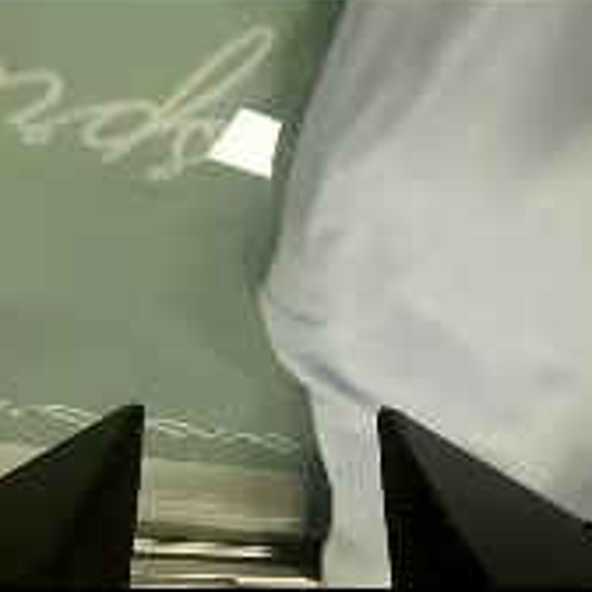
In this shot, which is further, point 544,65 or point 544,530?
point 544,65

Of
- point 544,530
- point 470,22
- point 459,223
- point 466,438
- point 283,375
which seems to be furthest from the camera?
point 466,438

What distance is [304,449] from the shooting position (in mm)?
301

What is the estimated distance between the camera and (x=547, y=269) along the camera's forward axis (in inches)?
9.71

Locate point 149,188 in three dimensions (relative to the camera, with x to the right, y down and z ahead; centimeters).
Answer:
(-3.3, -2.4, 19.2)

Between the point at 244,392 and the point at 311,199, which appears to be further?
the point at 244,392

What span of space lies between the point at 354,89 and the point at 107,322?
0.297ft

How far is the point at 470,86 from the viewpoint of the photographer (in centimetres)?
19.0

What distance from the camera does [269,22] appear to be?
0.165 m

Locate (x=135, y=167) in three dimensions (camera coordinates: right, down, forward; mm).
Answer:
(-35, -28, 186)

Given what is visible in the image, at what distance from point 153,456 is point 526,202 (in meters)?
0.147

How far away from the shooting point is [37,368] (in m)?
0.234

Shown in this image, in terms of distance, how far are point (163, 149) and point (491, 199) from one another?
0.284 ft

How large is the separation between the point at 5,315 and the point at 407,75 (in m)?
0.116

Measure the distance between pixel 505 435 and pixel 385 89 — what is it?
0.591 feet

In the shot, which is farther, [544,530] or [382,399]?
[382,399]

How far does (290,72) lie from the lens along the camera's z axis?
0.175 metres

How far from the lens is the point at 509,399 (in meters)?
0.303

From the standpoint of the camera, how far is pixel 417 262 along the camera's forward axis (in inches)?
9.12

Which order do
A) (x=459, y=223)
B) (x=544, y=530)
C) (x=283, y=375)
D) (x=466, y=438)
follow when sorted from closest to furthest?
1. (x=544, y=530)
2. (x=459, y=223)
3. (x=283, y=375)
4. (x=466, y=438)

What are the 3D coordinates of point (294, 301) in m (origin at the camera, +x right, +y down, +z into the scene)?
(-0.001, 0.001, 0.232)

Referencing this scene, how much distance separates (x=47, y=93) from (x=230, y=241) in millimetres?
61

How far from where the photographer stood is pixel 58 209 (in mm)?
191
